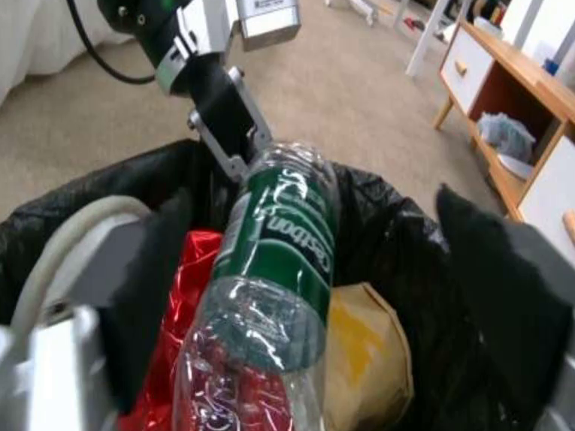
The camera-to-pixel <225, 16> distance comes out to 24.3 centimeters.
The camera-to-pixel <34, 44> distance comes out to 84.5 centimeters.
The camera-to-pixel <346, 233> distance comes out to 25.5 centimeters.
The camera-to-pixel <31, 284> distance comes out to 16.5 centimeters.
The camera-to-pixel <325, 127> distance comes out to 135.0 centimeters.
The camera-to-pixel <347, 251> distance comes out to 25.7 centimeters.
